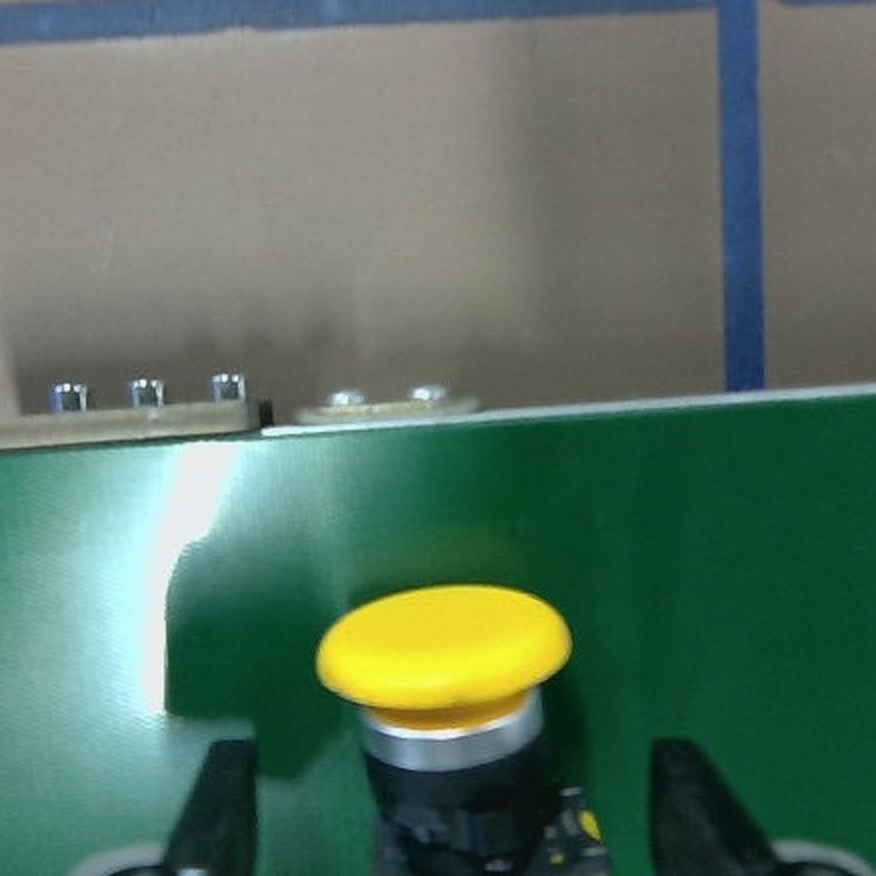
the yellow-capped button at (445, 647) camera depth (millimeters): 151
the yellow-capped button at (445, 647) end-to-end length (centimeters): 4
